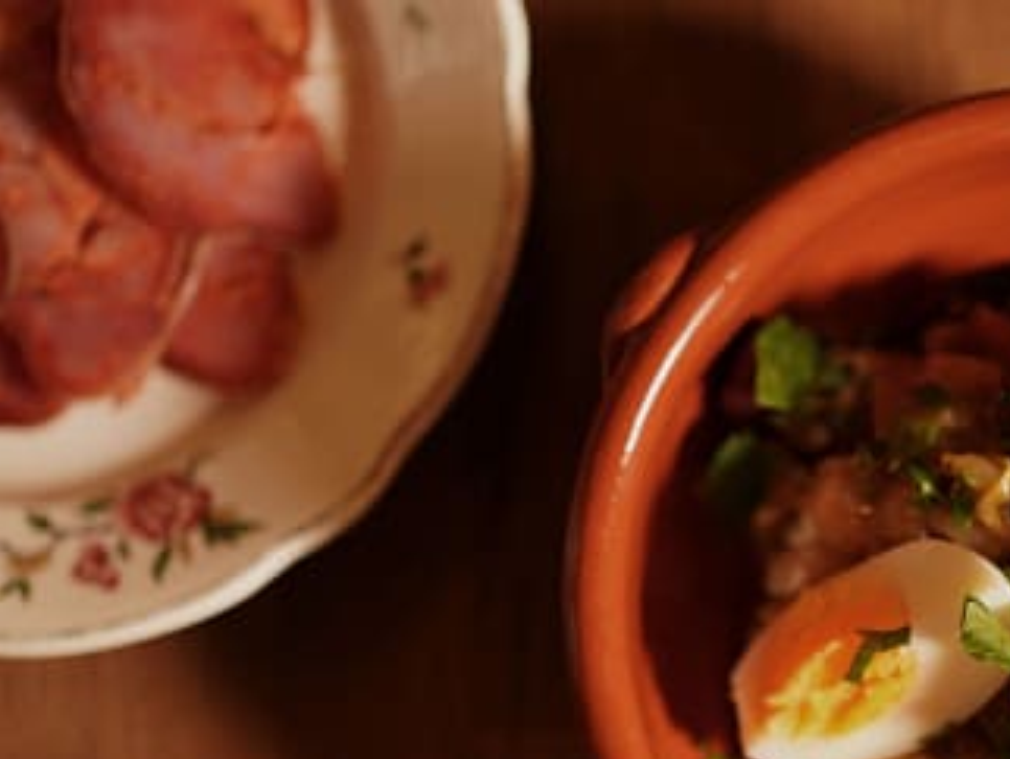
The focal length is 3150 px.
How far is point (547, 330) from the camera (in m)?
0.621
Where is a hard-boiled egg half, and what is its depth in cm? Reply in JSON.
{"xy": [867, 663], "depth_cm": 52.7}
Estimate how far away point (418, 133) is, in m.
0.614
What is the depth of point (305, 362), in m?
0.621
